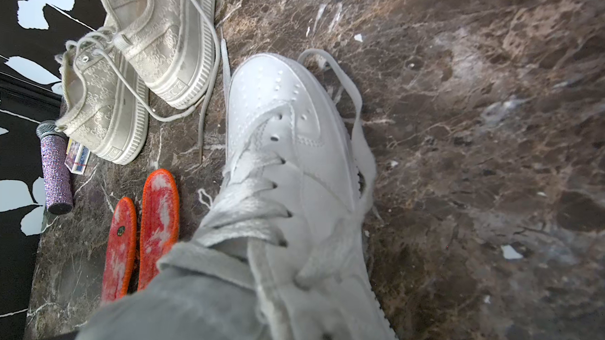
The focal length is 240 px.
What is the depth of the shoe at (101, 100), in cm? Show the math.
True span ≈ 17.1 cm
Endpoints: (101, 157), (102, 26)
Span in the image = √((102 − 101)² + (157 − 26)²) = 131 px
Distance = focal length × true span / span in the image = 240 × 17.1 / 131 = 31.3 cm
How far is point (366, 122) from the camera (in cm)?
16.4
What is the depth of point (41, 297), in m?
0.466
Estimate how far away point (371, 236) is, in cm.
15.0
